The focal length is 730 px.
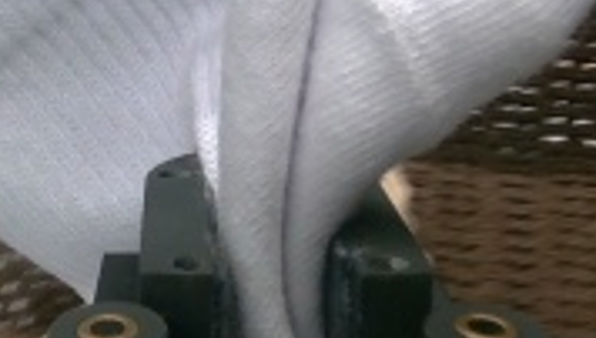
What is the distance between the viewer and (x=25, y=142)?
0.108 metres

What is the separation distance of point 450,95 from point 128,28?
47 millimetres

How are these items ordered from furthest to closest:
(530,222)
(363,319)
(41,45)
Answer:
(530,222)
(41,45)
(363,319)

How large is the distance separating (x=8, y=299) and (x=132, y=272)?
20.1 cm

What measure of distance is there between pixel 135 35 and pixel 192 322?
0.157ft

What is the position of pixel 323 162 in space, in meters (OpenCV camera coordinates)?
(0.003, -0.001, 0.088)

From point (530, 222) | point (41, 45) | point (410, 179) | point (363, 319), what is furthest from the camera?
point (410, 179)

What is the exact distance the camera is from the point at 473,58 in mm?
89

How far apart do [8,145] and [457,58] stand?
0.066m

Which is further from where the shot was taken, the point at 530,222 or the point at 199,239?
the point at 530,222

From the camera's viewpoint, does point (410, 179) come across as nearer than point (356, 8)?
No

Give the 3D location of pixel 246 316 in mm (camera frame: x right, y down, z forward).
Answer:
(-7, 18, 88)

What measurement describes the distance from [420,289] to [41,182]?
62 millimetres

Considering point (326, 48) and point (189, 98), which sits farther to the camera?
point (189, 98)

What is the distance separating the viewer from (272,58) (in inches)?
3.42

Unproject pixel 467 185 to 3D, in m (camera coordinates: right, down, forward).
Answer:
(0.081, 0.008, 0.373)

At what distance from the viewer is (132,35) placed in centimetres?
10.5

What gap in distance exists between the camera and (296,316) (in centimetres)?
9.1

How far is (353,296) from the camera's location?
0.081 meters

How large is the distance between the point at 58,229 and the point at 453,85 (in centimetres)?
6.6

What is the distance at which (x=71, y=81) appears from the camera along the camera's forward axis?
0.106 metres

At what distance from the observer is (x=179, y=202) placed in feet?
0.299

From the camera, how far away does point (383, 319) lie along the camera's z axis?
0.264ft
